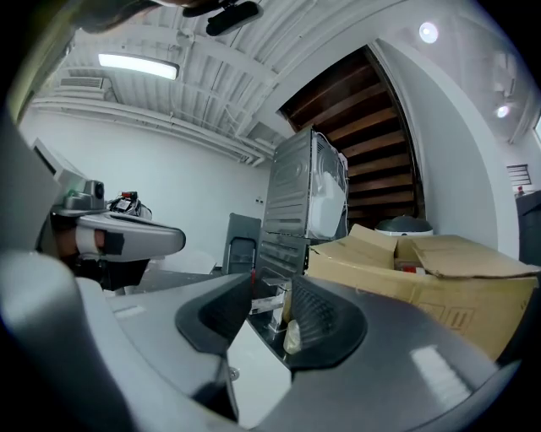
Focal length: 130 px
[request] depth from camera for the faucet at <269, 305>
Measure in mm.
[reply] Roughly 298 mm
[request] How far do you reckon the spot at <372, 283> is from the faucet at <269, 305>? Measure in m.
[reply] Roughly 0.253 m
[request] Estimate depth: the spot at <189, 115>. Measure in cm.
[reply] Roughly 157.4 cm
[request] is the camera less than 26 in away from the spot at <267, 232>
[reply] No
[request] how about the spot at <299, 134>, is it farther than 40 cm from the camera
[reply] Yes
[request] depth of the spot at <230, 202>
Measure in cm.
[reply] Roughly 228.8 cm
